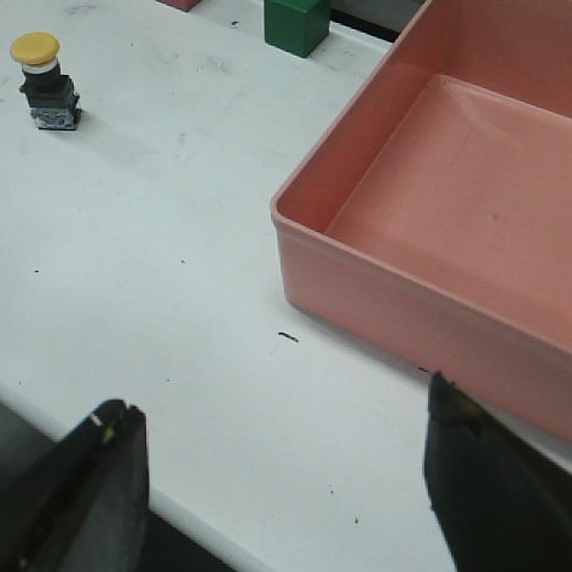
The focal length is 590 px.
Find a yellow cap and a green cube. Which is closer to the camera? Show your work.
Yellow cap: pixel (34, 48), depth: about 47.2 cm
Green cube: pixel (294, 23), depth: about 56.5 cm
Compare the depths: 47.2 < 56.5
Closer to the camera: yellow cap
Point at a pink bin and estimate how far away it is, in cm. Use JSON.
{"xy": [469, 223], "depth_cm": 47.0}
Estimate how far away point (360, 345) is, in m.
0.412
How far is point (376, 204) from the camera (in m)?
0.479
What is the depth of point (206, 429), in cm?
37.8
